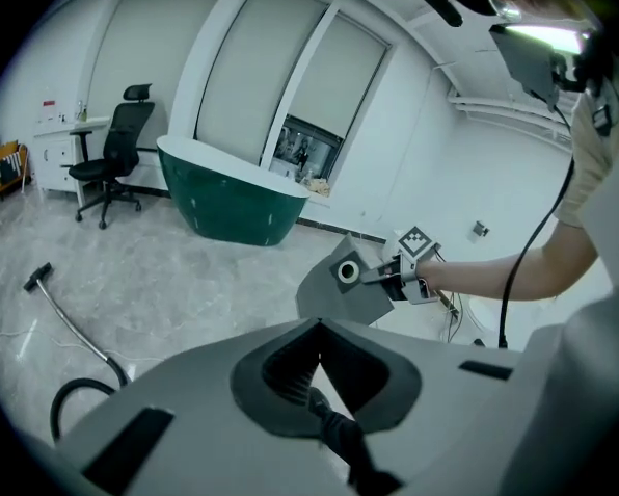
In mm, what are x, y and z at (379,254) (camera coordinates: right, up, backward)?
(1002, -93, -2120)

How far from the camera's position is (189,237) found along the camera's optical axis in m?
1.090

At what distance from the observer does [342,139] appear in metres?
1.642

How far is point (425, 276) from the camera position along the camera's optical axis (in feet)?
0.889

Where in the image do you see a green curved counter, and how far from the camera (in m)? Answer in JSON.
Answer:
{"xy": [225, 203], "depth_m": 0.979}

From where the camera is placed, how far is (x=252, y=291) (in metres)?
0.956

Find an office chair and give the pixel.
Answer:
(110, 165)

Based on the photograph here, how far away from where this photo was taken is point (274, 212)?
1130 millimetres

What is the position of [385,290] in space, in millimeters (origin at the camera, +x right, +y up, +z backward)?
(182, -104, -346)

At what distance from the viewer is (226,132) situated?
1324mm

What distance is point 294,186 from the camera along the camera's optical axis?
4.661ft

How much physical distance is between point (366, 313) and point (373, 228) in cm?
217.3

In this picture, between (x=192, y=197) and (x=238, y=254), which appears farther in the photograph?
(x=238, y=254)

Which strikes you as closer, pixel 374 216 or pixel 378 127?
pixel 378 127

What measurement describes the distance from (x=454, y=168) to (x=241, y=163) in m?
2.766

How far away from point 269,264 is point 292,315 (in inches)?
17.80

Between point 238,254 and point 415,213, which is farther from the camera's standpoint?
point 415,213

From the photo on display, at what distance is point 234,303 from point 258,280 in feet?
0.789

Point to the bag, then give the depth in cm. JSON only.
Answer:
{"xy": [345, 289], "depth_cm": 41.7}

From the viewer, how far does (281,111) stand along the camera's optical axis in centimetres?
121.7
